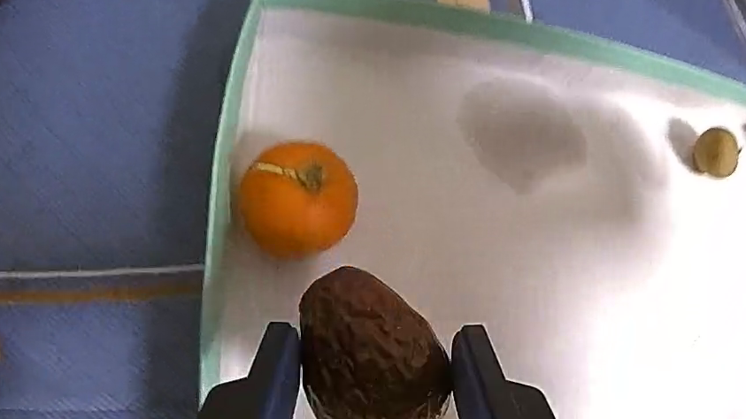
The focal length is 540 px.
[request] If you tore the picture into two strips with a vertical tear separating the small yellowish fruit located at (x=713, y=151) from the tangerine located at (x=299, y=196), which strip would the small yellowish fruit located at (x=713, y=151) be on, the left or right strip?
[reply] right
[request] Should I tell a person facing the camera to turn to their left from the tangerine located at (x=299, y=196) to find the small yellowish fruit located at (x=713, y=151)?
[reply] yes
